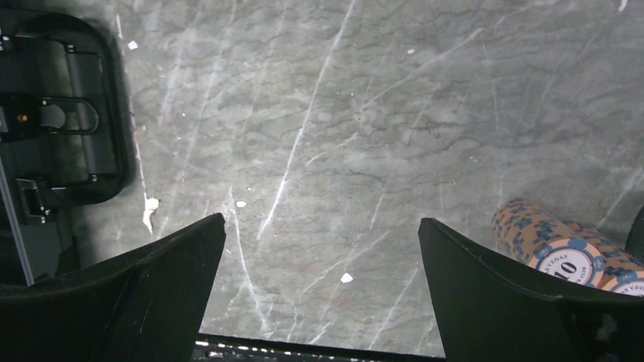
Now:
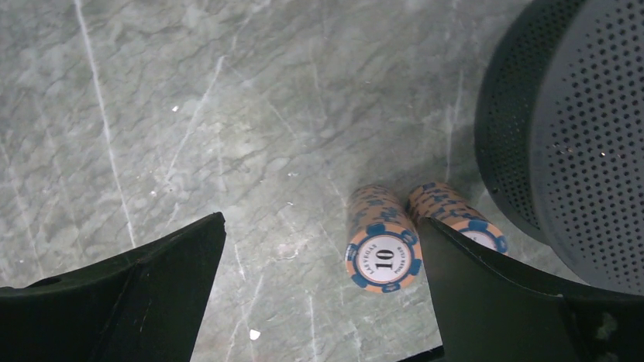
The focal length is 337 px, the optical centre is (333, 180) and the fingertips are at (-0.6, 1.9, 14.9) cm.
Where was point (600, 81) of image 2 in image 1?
out of view
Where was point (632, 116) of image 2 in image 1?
out of view
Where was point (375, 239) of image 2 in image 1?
[570, 251]
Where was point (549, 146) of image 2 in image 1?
out of view
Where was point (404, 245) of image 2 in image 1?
[589, 267]
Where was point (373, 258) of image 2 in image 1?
[557, 266]
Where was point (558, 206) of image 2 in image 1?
out of view
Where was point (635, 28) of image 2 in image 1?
out of view
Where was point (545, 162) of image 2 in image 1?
out of view
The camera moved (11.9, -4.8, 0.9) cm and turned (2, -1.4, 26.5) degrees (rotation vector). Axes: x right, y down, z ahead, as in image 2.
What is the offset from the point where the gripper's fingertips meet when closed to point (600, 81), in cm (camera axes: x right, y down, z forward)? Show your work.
Match in image 1: out of view, so can't triangulate
Estimated depth: about 14.8 cm
Right of the camera: about 11.9 cm
Down from the camera: about -4.4 cm
From the fingertips = (right, down, depth) - fingertips = (11.9, -4.4, 14.8) - (-0.6, 1.9, 14.9) = (12.5, -6.3, -0.1) cm
Between the fingers? no
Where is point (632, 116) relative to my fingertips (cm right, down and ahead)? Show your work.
Match in image 1: out of view, so can't triangulate
Estimated depth: about 15.2 cm
Right of the camera: about 13.7 cm
Down from the camera: about -2.9 cm
From the fingertips = (right, down, depth) - fingertips = (13.7, -2.9, 15.2) - (-0.6, 1.9, 14.9) = (14.3, -4.8, 0.3) cm
Between the fingers? no
